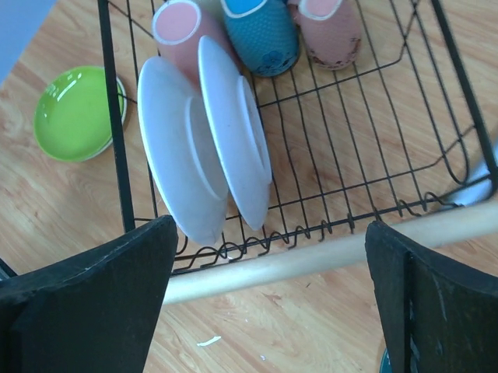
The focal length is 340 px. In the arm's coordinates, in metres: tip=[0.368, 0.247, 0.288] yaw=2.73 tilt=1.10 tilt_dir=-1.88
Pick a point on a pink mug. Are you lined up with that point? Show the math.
Pink mug: at (326, 19)
Spot straight below the gripper: (323, 245)
Offset right in the image ≈ 0.020 m
Offset up in the image ≈ 0.220 m
Image right, in the arm's axes = (cos(yaw), sin(yaw)) = (cos(2.73), sin(2.73)) = (-0.916, 0.400)
Image up, in the arm's axes = (-sin(yaw), cos(yaw)) = (-0.400, -0.916)
Move = offset right × image right + offset up × image up = 0.020 × (-0.916, 0.400) + 0.220 × (-0.400, -0.916) = (-0.106, -0.194) m
Target = tip + move = (0.368, 0.247) + (-0.106, -0.194) = (0.262, 0.053) m
Length of the move = √((-0.106)² + (-0.194)²) = 0.221 m
Lined up (within 0.02 m)? 0.221 ≥ 0.02, so no
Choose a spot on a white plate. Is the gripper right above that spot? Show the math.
White plate: at (177, 140)
Spot straight below the gripper: (323, 245)
Offset right in the image ≈ -0.108 m
Offset up in the image ≈ 0.085 m
Image right, in the arm's axes = (cos(yaw), sin(yaw)) = (cos(2.73), sin(2.73)) = (-0.916, 0.400)
Image up, in the arm's axes = (-sin(yaw), cos(yaw)) = (-0.400, -0.916)
Move = offset right × image right + offset up × image up = -0.108 × (-0.916, 0.400) + 0.085 × (-0.400, -0.916) = (0.065, -0.121) m
Target = tip + move = (0.368, 0.247) + (0.065, -0.121) = (0.433, 0.126) m
Length of the move = √(0.065² + (-0.121)²) = 0.137 m
Lined up (within 0.02 m)? 0.137 ≥ 0.02, so no
